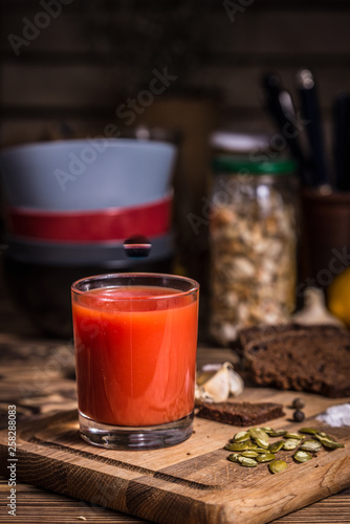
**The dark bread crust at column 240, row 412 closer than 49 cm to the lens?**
No.

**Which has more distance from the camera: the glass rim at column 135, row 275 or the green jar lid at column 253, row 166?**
The green jar lid.

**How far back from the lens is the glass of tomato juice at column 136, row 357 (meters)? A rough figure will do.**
0.76 m.

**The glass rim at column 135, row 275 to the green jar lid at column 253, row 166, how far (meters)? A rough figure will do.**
0.23 m.

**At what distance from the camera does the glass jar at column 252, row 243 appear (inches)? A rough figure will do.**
40 in.

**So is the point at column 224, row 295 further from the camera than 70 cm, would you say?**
Yes.

